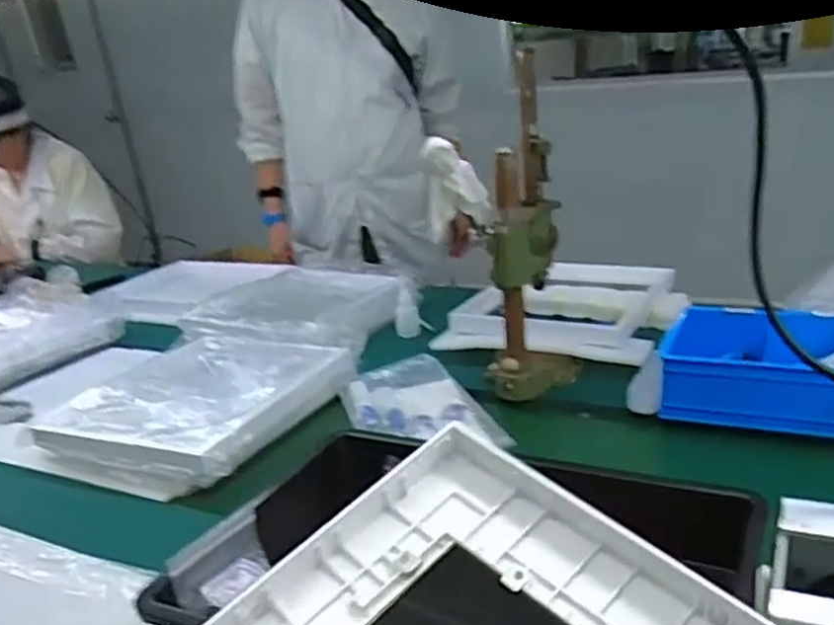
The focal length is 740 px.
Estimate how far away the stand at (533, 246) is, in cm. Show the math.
Edge pixels: (515, 49), (556, 386)
Physical size ≈ 44.0 cm
Size in pixels = sqrt((556 - 515)^2 + (386 - 49)^2) = 339 px
Depth = focal length * physical size / size in pixels = 740 * 44.0 / 339 = 96.0 cm
